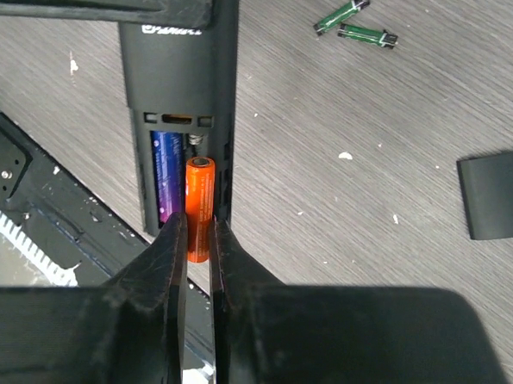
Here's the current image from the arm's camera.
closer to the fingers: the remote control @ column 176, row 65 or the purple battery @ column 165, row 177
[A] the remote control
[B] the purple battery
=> B
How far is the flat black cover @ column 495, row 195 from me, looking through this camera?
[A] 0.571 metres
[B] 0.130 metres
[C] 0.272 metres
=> C
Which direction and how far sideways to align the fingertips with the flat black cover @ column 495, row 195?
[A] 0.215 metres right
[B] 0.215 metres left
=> A
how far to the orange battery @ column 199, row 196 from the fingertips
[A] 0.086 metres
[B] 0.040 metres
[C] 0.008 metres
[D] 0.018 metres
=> D
